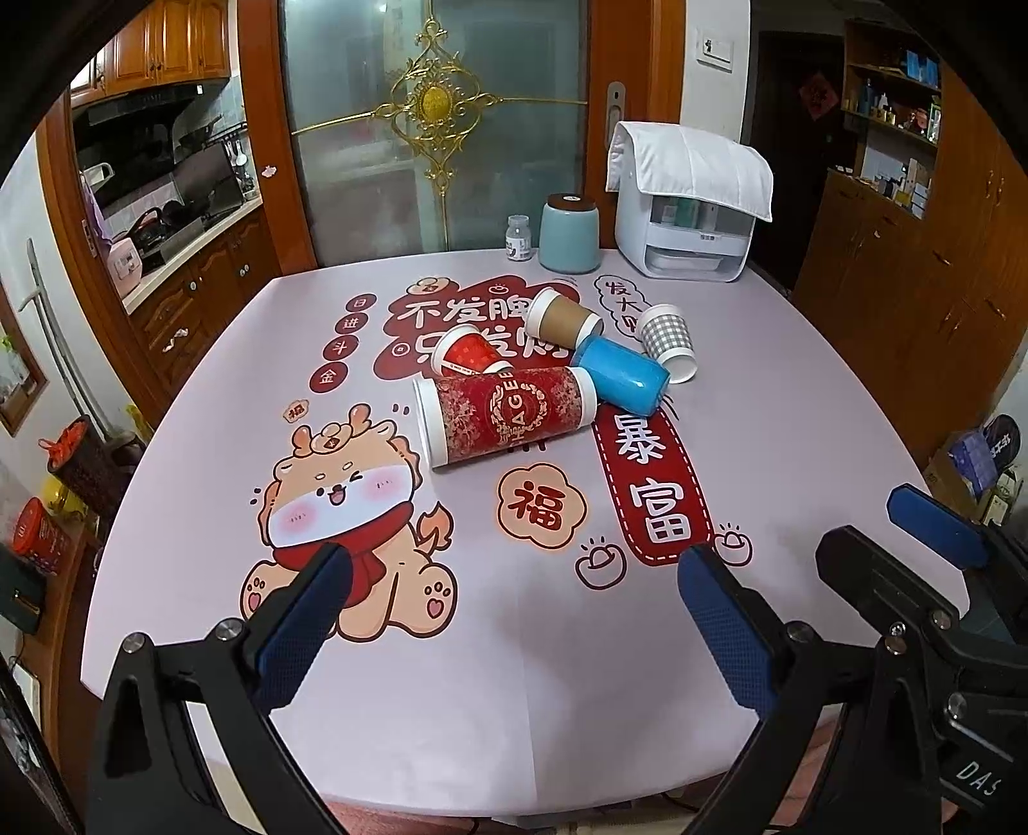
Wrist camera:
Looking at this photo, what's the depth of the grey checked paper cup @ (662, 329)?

around 46.2 cm

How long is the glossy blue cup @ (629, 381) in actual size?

around 10.7 cm

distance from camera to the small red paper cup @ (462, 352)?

around 42.6 cm

